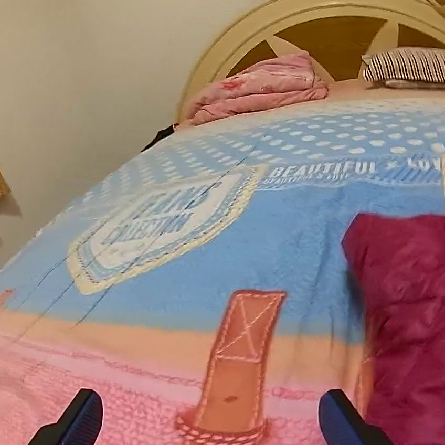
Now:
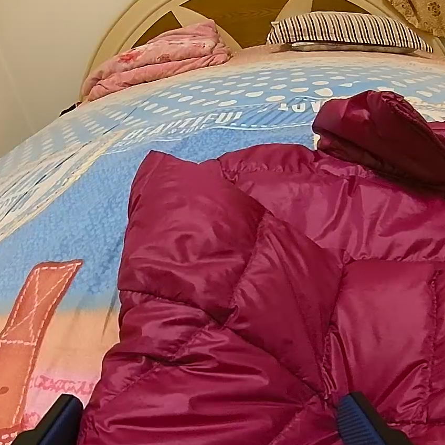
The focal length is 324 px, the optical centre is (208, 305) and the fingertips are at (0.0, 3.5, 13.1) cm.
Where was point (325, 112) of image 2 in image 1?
out of view
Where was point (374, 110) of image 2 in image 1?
out of view
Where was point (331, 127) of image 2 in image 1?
out of view
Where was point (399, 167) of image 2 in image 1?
out of view
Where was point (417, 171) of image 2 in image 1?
out of view
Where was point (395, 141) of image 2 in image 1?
out of view
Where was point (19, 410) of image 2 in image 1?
[257, 416]
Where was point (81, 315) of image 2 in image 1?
[303, 339]
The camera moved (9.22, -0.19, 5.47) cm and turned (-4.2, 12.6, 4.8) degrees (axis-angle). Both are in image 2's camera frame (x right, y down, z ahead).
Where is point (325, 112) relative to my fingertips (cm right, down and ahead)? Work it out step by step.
In image 1: out of view, so can't triangulate
Depth ≈ 18.6 cm
Right of the camera ≈ 8.1 cm
Down from the camera ≈ -13.5 cm
Offset = (right, down, depth) - fingertips = (8.1, -13.5, 18.6) - (0.0, 3.5, 13.1) = (8.1, -17.0, 5.5) cm
Would closing now pinch that exact spot? no
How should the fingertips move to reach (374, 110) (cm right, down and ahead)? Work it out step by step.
In image 1: out of view, so can't triangulate
Depth ≈ 13.8 cm
Right of the camera ≈ 9.2 cm
Down from the camera ≈ -10.8 cm
Offset = (right, down, depth) - fingertips = (9.2, -10.8, 13.8) - (0.0, 3.5, 13.1) = (9.2, -14.3, 0.7) cm
Would closing now pinch that exact spot? no
